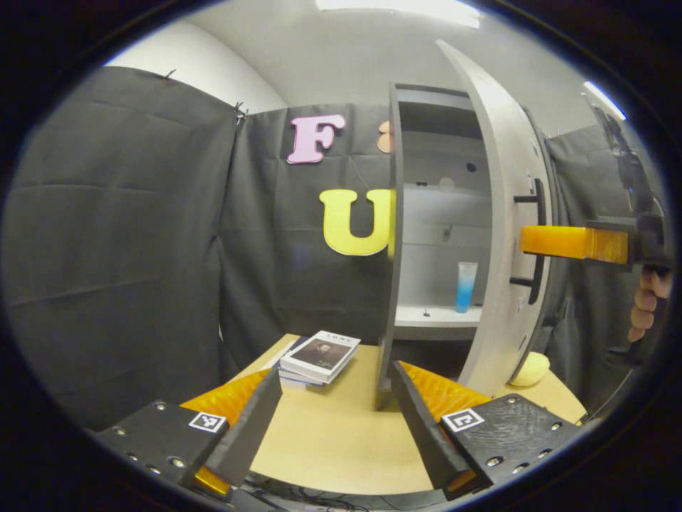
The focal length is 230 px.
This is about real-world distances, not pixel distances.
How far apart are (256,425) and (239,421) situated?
0.67 inches

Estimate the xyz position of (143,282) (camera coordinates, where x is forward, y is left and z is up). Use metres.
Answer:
(0.638, 0.775, -0.115)

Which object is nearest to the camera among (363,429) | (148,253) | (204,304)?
(363,429)

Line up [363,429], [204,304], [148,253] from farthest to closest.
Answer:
1. [204,304]
2. [148,253]
3. [363,429]

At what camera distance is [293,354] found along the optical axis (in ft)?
2.226

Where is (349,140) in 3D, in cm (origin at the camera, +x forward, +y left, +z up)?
(101.7, -4.9, 66.6)

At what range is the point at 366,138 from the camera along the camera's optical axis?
100.7 cm

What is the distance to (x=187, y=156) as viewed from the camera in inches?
31.78

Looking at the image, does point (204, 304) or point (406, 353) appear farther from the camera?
point (204, 304)

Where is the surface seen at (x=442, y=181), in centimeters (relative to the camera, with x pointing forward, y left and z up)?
(70.1, -35.5, 29.6)

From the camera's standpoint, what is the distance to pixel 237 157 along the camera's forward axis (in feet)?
3.416

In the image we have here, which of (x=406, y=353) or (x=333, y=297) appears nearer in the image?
(x=406, y=353)

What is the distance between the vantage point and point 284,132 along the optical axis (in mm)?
1043

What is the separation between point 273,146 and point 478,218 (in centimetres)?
105.0

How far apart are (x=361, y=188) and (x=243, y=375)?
1014mm

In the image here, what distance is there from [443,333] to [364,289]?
0.420 metres

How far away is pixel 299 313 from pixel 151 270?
72.2 centimetres

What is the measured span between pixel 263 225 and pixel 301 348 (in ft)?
2.193

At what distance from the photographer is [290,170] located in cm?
104.6

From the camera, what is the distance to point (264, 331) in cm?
105.9

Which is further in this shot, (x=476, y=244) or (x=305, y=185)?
(x=305, y=185)

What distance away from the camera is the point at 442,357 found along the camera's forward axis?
64.0cm

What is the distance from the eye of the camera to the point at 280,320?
106.9 centimetres
